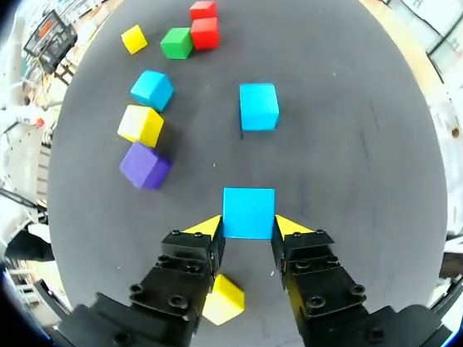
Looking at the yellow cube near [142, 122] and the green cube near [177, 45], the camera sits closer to the yellow cube.
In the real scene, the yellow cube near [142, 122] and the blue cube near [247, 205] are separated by 0.11 m, point to point.
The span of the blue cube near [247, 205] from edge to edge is 0.03 m.
